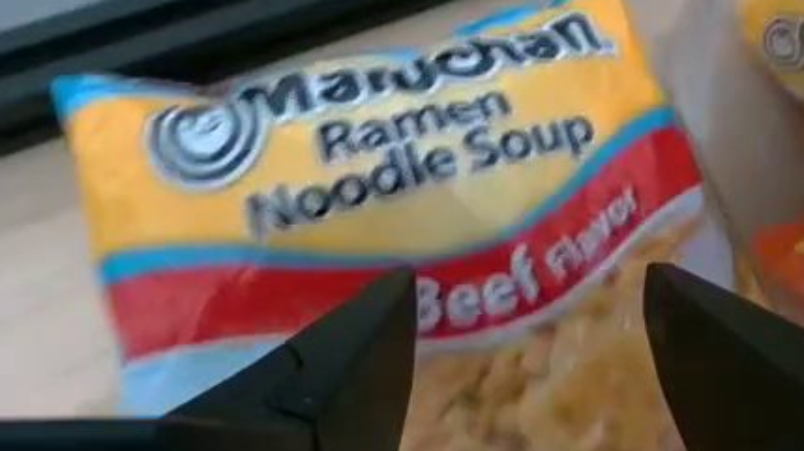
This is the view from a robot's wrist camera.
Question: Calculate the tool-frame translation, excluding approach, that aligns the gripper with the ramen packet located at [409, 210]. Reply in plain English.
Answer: For a straight-on approach to the ramen packet located at [409, 210], shift the end effector 2.2 centimetres left and 0.9 centimetres up.

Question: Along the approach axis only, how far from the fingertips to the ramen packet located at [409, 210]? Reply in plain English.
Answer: Measured along the approach axis, the fingertips are short of the ramen packet located at [409, 210] by 1.2 centimetres.

